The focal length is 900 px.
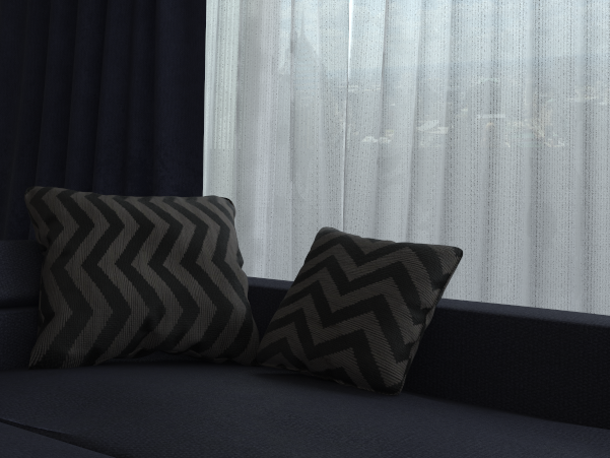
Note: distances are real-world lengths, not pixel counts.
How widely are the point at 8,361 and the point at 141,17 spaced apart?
1765 mm

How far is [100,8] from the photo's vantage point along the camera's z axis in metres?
3.64

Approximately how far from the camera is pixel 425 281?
206 cm

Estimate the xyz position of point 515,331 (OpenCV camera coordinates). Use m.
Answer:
(0.45, 0.22, 2.01)

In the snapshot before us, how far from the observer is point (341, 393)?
1.95m

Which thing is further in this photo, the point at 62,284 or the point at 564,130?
the point at 564,130

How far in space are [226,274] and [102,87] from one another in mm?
1547

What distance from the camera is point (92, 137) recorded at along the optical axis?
3675 mm

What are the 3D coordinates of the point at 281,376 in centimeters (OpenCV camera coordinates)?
(-6, 34, 214)

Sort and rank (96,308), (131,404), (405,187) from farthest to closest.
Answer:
(405,187) > (96,308) > (131,404)

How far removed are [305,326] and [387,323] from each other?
8.0 inches

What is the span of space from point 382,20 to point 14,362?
1625 mm

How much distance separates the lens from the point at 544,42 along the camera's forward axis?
8.51 ft

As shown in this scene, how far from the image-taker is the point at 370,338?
2.00 meters

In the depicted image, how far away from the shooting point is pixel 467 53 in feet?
9.04

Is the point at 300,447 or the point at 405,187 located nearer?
the point at 300,447

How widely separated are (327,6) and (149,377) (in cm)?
159

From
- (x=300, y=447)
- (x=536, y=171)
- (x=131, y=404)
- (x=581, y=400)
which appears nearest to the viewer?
(x=300, y=447)

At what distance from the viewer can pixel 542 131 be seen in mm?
2603

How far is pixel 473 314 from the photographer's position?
207 centimetres

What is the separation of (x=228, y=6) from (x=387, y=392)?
73.4 inches

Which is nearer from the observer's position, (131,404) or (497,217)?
(131,404)

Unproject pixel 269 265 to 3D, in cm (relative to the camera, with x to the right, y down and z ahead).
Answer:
(-13, 13, 319)
